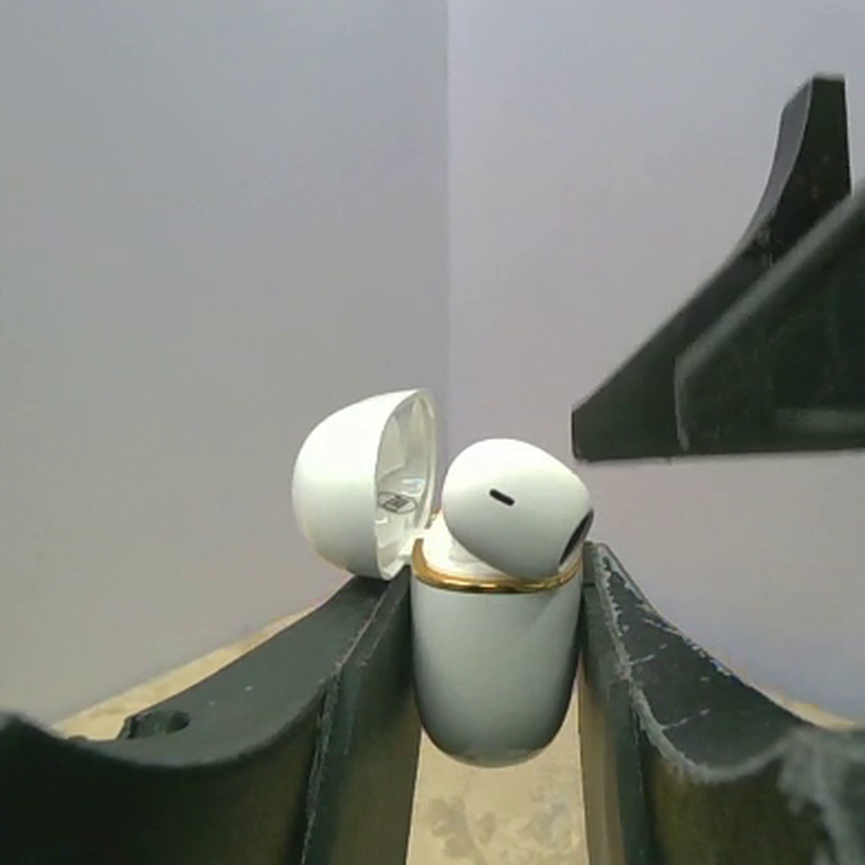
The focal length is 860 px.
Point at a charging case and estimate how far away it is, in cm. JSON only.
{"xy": [495, 636], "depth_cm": 10.4}
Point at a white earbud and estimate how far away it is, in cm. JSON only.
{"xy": [519, 510], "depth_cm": 10.0}
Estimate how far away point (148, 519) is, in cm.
69.4
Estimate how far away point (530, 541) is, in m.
0.100
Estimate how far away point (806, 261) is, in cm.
11.7
